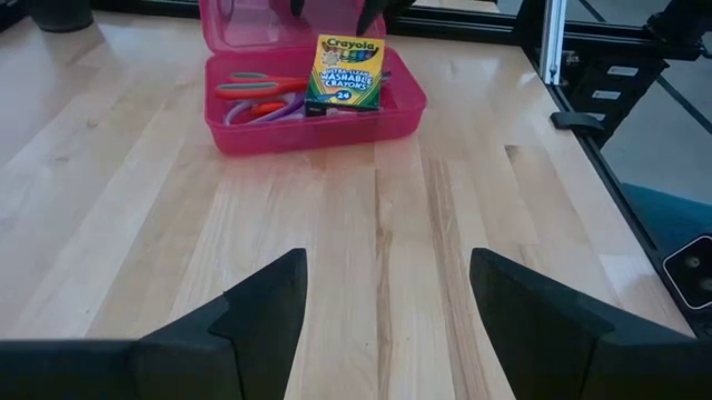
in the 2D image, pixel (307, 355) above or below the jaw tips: below
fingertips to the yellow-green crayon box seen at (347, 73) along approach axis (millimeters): 289
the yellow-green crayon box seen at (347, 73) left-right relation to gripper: left
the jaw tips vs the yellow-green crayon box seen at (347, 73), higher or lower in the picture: lower
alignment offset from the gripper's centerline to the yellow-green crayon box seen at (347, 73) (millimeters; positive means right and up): (-23, 54)
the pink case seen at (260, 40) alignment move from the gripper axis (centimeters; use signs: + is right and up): (-12.7, 9.2)
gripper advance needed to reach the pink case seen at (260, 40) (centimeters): 36.6
